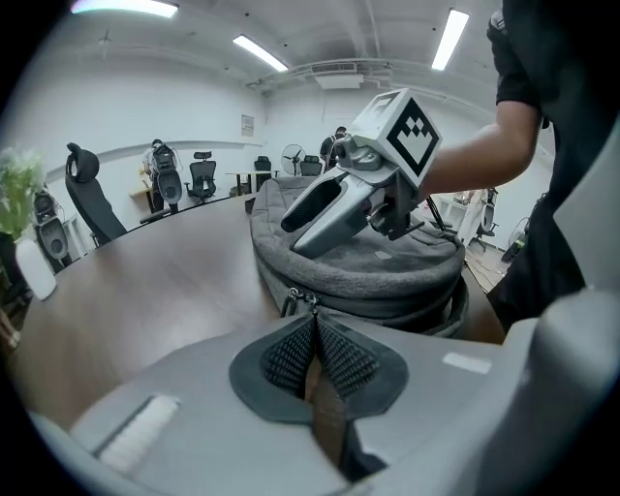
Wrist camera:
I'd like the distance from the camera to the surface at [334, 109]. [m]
Approximately 2.57 metres
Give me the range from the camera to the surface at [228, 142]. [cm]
Approximately 259 centimetres
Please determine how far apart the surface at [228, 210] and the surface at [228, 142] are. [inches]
Approximately 135 inches
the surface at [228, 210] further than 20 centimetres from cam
Yes
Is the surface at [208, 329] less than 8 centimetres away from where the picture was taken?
No
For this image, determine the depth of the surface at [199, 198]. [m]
Approximately 2.50 metres
